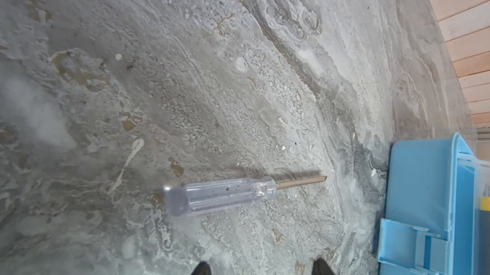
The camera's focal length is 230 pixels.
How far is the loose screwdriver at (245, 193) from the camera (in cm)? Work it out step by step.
Real span: about 1.7 cm
Edge pixels: (243, 178), (247, 203)
Apparent span = sqrt((247 - 243)^2 + (203 - 178)^2) = 25 px
Distance from the camera = focal length * real span / apparent span = 230 * 1.7 / 25 = 15.6 cm
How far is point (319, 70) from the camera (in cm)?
22.2
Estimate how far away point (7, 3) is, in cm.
9.4
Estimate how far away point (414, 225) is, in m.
0.264
